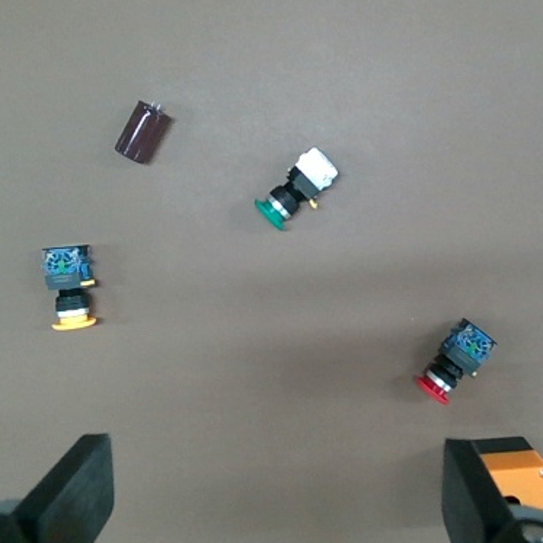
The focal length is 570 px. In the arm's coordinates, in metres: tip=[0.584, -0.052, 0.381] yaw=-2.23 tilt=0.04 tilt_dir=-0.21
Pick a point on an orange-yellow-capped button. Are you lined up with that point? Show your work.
Orange-yellow-capped button: at (72, 286)
Spot straight below the gripper: (312, 276)
Offset right in the image ~ -0.223 m
Offset up in the image ~ -0.002 m
Image right, in the arm's axes = (cos(yaw), sin(yaw)) = (cos(-2.23), sin(-2.23)) = (-0.612, -0.790)
Image up, in the arm's axes = (-sin(yaw), cos(yaw)) = (0.790, -0.612)
Move = offset right * image right + offset up * image up = -0.223 * (-0.612, -0.790) + (-0.002) * (0.790, -0.612) = (0.135, 0.177) m
New position = tip + move = (0.584, -0.052) + (0.135, 0.177) = (0.719, 0.125) m
Distance to move = sqrt(0.135**2 + 0.177**2) = 0.223 m
Lined up (within 0.02 m)? 0.223 >= 0.02, so no
